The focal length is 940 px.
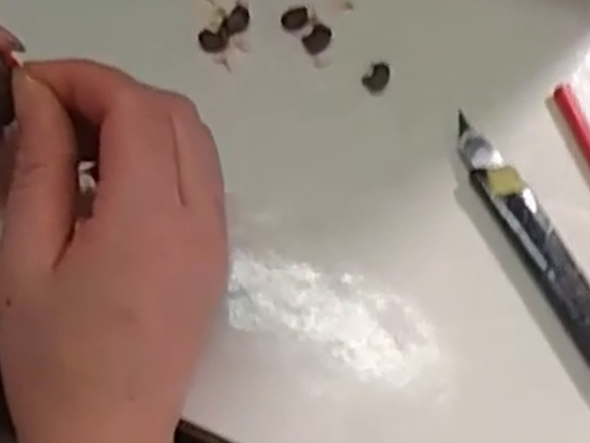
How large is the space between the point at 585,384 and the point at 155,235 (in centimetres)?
16.7

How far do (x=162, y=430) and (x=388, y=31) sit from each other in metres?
0.180

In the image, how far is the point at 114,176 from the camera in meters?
0.279

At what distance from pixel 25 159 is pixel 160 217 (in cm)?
4.8

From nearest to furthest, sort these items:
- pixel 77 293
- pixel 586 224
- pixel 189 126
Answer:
pixel 77 293 → pixel 189 126 → pixel 586 224

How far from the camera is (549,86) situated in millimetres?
372

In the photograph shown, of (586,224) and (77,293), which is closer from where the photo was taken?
(77,293)

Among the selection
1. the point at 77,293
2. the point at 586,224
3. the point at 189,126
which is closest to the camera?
the point at 77,293

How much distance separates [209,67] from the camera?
14.71 inches

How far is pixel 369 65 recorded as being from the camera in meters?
0.370

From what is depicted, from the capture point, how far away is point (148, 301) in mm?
277

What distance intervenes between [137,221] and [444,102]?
0.473ft

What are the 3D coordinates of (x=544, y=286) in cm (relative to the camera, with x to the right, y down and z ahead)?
(9.2, 2.4, 34.9)

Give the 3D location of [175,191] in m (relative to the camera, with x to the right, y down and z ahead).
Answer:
(-0.036, -0.009, 0.286)

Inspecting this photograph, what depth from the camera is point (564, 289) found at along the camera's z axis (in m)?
0.346

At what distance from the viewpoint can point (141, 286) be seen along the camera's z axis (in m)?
0.274

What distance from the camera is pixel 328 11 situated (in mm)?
377

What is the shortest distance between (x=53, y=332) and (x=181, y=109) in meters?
0.081

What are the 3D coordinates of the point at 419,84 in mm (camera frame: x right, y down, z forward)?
(48, -52, 368)

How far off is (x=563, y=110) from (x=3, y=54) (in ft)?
0.682

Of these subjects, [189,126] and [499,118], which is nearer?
[189,126]

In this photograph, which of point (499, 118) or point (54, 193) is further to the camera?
point (499, 118)

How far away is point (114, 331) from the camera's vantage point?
0.903ft
